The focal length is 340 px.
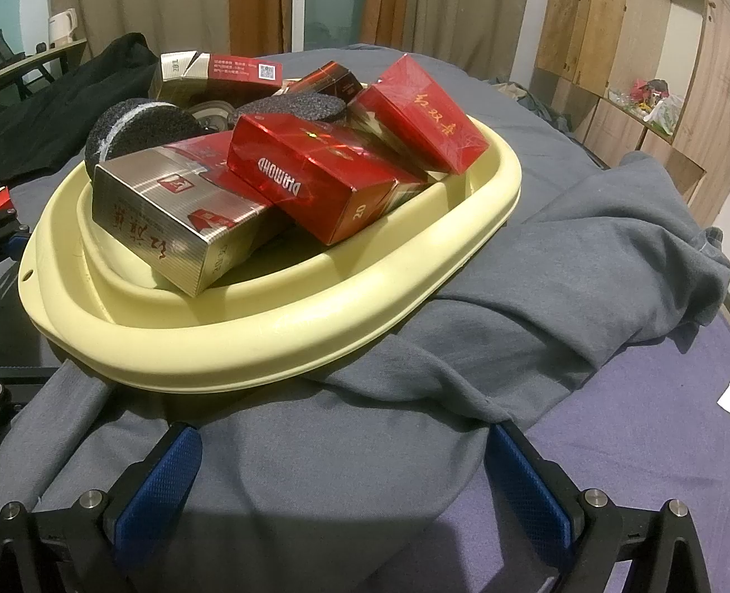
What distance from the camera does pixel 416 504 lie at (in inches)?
3.55

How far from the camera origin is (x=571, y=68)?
4.050 feet

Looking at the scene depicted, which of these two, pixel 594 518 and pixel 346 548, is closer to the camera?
pixel 594 518

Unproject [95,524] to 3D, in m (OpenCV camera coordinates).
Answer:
(-0.058, 0.048, 0.045)

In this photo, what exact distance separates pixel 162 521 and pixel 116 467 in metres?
0.03

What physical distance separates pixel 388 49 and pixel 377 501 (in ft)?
3.07

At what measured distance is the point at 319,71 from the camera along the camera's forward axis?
26.5cm

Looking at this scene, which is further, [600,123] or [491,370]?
[600,123]

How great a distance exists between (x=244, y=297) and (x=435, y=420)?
0.08m

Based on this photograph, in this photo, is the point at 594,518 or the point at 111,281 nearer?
the point at 594,518

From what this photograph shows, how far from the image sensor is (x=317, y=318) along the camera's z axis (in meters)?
0.09

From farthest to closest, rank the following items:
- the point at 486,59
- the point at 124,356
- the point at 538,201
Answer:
the point at 486,59
the point at 538,201
the point at 124,356

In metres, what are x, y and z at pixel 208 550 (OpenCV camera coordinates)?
(-0.044, 0.073, 0.073)

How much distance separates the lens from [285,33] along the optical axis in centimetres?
138.0

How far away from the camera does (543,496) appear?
66 millimetres

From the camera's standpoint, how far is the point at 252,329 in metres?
0.08

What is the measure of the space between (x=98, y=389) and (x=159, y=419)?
2.5 centimetres

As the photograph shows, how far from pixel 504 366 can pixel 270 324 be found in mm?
84

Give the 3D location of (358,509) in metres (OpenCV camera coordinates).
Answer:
(-0.001, 0.062, 0.087)

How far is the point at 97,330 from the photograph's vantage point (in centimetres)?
8.0

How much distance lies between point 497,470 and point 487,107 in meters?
0.46

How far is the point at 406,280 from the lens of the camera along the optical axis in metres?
0.10

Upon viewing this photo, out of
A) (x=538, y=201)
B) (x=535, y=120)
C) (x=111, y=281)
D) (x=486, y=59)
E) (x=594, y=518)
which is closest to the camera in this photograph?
(x=594, y=518)
